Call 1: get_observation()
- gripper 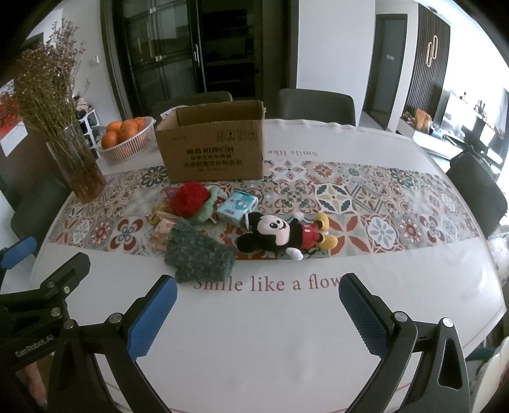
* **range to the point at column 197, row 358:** 22.6 cm
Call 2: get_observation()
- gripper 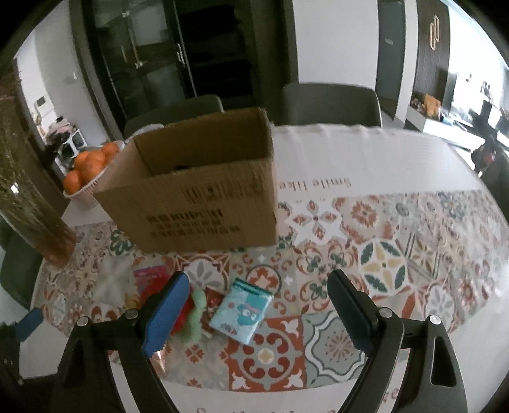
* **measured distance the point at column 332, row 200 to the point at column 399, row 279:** 18.1 cm
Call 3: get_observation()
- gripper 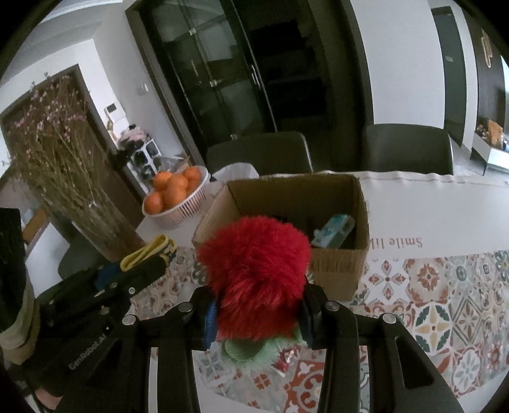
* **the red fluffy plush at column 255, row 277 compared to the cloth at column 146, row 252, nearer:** The red fluffy plush
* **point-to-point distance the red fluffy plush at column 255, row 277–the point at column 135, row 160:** 203.8 cm
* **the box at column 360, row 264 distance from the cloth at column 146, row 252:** 21.4 cm
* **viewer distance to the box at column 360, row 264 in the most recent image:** 19.5 cm
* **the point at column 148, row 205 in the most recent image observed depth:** 51.6 cm
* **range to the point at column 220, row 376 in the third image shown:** 24.7 cm
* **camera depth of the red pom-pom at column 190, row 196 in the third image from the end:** 34.5 cm
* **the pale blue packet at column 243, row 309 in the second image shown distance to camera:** 21.1 cm
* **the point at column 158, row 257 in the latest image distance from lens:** 13.8 cm
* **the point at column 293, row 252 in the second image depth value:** 28.2 cm
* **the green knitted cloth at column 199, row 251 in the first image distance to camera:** 31.8 cm
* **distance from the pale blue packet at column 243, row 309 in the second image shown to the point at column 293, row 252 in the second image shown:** 11.4 cm
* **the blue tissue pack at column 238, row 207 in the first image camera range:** 37.0 cm
